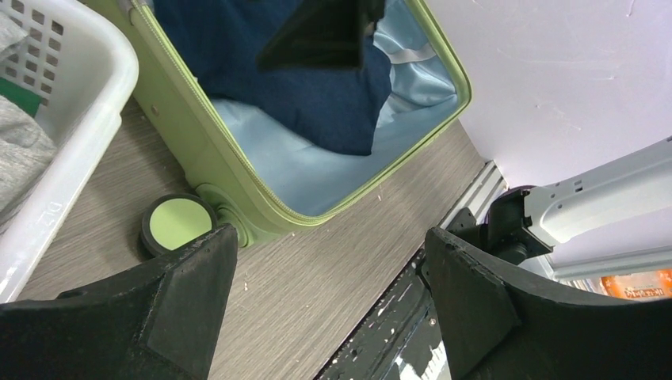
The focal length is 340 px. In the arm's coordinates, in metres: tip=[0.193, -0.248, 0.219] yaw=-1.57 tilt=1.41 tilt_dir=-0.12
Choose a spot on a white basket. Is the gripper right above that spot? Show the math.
White basket: pixel (73, 63)
Spot straight below the gripper: (190, 303)
Offset right in the image ≈ -0.129 m
Offset up in the image ≈ 0.132 m
Image right, in the arm's axes = (cos(yaw), sin(yaw)) = (cos(-1.57), sin(-1.57)) = (0.001, -1.000)
Image up, in the arm's axes = (-sin(yaw), cos(yaw)) = (1.000, 0.001)
Move = offset right * image right + offset up * image up = -0.129 * (0.001, -1.000) + 0.132 * (1.000, 0.001) = (0.132, 0.129) m
New position = tip + move = (0.193, -0.248) + (0.132, 0.129) = (0.325, -0.119) m
Length of the move = sqrt(0.132^2 + 0.129^2) = 0.185 m
Lined up (within 0.02 m)? 0.185 >= 0.02, so no
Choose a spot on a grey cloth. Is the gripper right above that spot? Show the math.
Grey cloth: pixel (26, 144)
Spot straight below the gripper: (190, 303)
Offset right in the image ≈ -0.131 m
Offset up in the image ≈ 0.064 m
Image right, in the arm's axes = (cos(yaw), sin(yaw)) = (cos(-1.57), sin(-1.57)) = (0.001, -1.000)
Image up, in the arm's axes = (-sin(yaw), cos(yaw)) = (1.000, 0.001)
Move = offset right * image right + offset up * image up = -0.131 * (0.001, -1.000) + 0.064 * (1.000, 0.001) = (0.064, 0.131) m
New position = tip + move = (0.193, -0.248) + (0.064, 0.131) = (0.257, -0.117) m
Length of the move = sqrt(0.064^2 + 0.131^2) = 0.146 m
Lined up (within 0.02 m)? 0.146 >= 0.02, so no
